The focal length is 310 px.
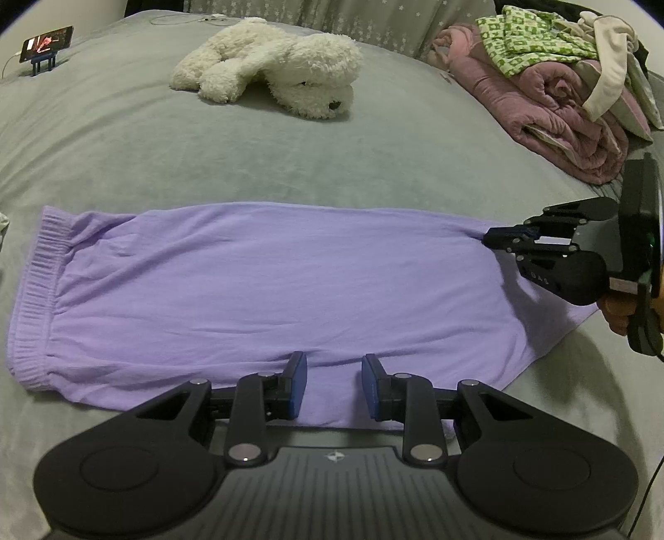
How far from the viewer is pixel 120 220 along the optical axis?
17.0 centimetres

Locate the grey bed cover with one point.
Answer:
(207, 166)

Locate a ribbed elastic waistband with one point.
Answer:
(33, 291)

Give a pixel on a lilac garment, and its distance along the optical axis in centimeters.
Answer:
[269,283], 18.8 centimeters

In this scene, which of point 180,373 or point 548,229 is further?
point 548,229

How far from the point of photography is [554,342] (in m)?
0.246

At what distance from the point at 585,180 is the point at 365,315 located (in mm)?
1061

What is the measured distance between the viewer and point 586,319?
0.294m

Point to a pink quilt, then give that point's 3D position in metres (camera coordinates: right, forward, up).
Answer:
(560, 117), at (0.663, 0.625, 0.495)

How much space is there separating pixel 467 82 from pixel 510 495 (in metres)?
1.238

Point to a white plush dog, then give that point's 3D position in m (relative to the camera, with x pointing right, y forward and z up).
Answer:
[282,69], at (-0.065, 0.313, 0.268)

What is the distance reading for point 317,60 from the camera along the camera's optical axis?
11.93 inches

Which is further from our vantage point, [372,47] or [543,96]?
[372,47]

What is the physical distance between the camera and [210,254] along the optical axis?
0.185m

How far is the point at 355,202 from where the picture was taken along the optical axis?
0.274 metres

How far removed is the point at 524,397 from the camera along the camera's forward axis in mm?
201

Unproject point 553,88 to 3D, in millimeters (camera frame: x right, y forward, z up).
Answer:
(627, 581, 565)

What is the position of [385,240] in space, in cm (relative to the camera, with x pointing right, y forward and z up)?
(4.0, 24.5, 3.6)

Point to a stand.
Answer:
[41,58]

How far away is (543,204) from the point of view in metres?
0.460

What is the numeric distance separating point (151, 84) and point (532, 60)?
0.939m

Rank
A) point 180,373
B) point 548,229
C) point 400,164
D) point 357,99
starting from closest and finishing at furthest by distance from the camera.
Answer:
point 180,373 → point 548,229 → point 400,164 → point 357,99

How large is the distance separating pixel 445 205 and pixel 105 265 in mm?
325
